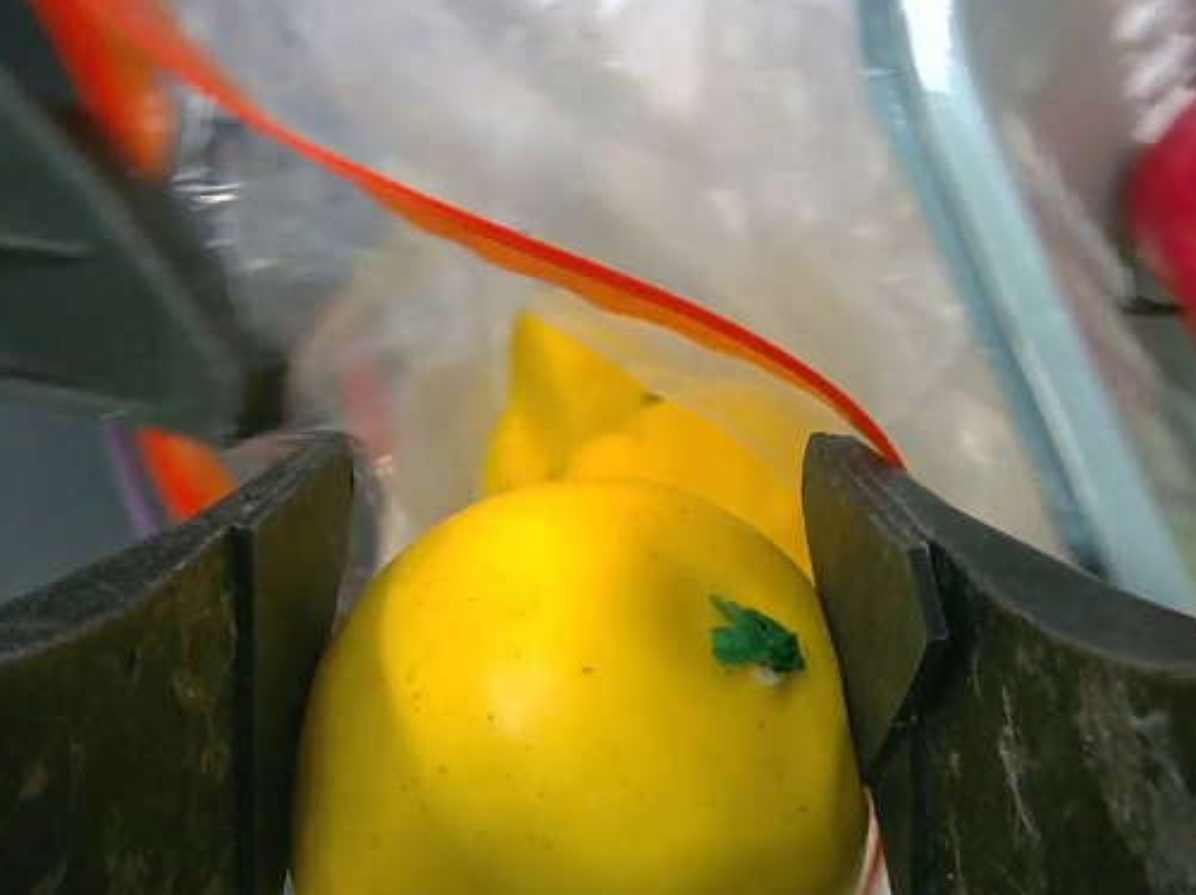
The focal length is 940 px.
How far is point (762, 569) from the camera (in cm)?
12.5
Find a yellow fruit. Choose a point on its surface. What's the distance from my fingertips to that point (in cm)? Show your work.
Where the fingertips would meet: at (582, 454), depth ≈ 14.9 cm
Yellow fruit: at (533, 733), depth ≈ 10.3 cm
Ahead = object depth - fingertip depth = 10.3 - 14.9 = -4.6 cm
Right of the fingertips ≈ -0.3 cm
Down from the fingertips ≈ 2.5 cm
Distance = sqrt(ahead^2 + right^2 + down^2) = sqrt((-4.6)^2 + (-0.3)^2 + 2.5^2) = 5.2 cm
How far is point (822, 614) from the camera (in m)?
0.128
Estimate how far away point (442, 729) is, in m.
0.105
